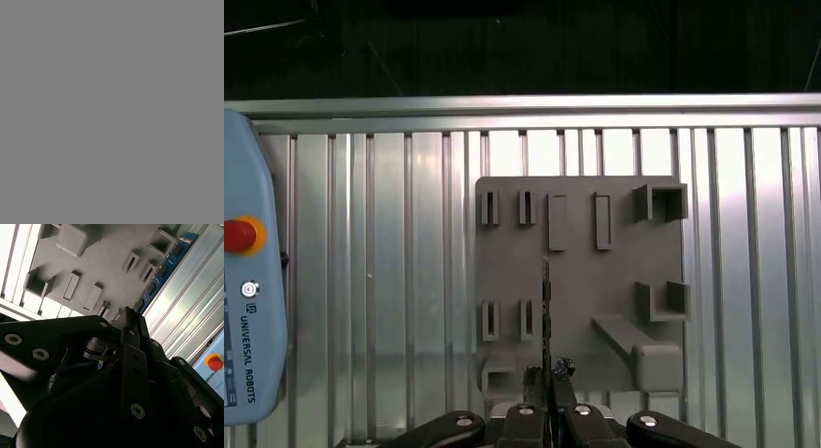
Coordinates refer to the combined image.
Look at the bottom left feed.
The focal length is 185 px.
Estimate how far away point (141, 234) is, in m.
0.31
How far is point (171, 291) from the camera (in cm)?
36.5
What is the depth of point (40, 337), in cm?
8.0
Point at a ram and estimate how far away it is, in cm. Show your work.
Position in the image: (166, 266)
Edges: (135, 310), (191, 233)
Apparent size = sqrt((191 - 135)^2 + (310 - 233)^2) = 95 px
True size: about 6.9 cm
Depth = focal length * true size / apparent size = 185 * 6.9 / 95 = 13.4 cm
